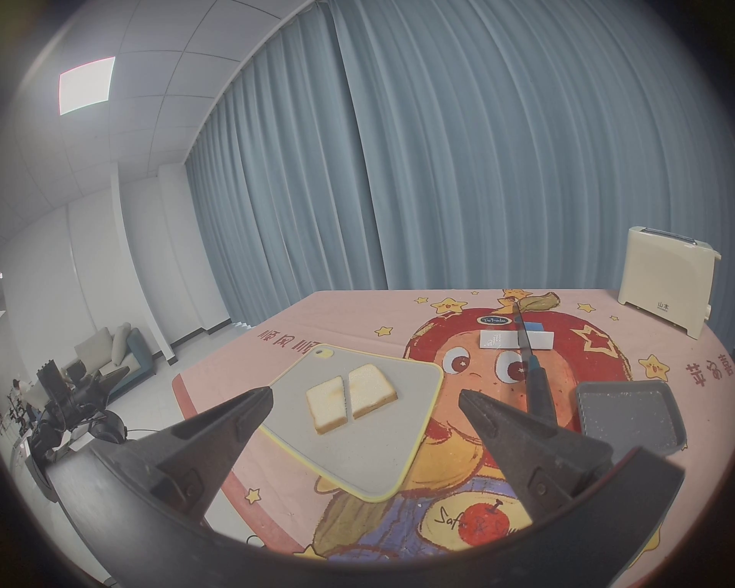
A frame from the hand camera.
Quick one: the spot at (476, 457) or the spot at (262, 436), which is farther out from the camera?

spot at (262, 436)

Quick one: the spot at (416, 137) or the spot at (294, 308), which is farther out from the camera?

spot at (416, 137)

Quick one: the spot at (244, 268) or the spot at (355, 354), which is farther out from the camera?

spot at (244, 268)

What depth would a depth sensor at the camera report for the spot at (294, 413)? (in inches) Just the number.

9.4

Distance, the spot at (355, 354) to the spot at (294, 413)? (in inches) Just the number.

5.6

